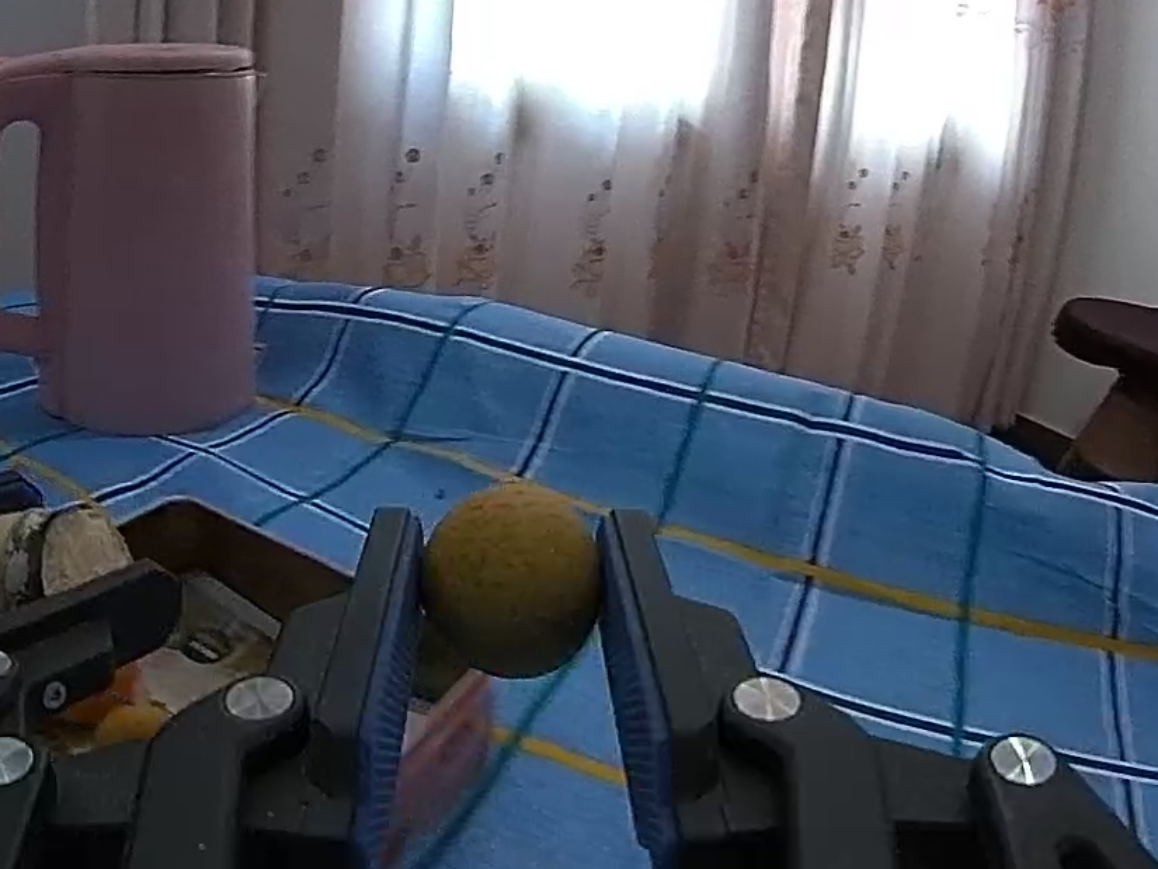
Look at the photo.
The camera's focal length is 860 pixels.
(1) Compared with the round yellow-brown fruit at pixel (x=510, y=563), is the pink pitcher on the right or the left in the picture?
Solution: left
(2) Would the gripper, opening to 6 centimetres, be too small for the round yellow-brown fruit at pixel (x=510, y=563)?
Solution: No.
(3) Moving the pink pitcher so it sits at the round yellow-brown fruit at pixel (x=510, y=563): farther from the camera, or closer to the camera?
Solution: closer
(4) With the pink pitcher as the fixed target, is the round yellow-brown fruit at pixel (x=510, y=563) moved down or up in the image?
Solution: up
